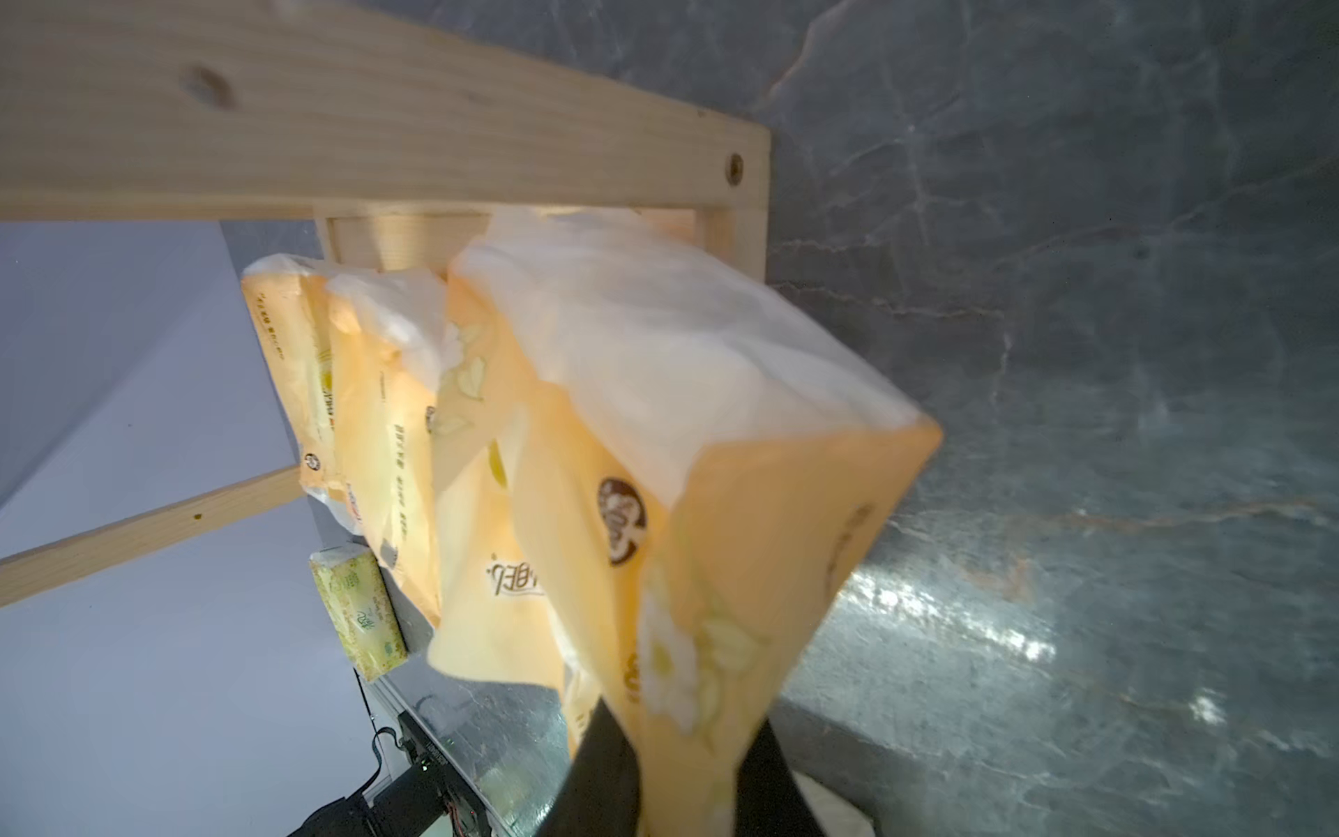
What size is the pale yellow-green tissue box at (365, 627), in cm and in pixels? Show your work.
Physical span ≈ 13.3 cm
Opposite edges: (337, 547), (382, 674)
Span in the image = √((382 - 337)² + (674 - 547)²) = 135 px
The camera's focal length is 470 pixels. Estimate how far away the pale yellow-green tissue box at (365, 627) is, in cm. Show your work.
Depth = focal length × physical span / span in the image = 470 × 13.3 / 135 = 46.3 cm
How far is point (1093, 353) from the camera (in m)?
0.097
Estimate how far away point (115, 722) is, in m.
0.562
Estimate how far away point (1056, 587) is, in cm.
11.2
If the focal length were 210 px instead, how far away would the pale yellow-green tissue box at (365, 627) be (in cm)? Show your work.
Depth = focal length × physical span / span in the image = 210 × 13.3 / 135 = 20.7 cm
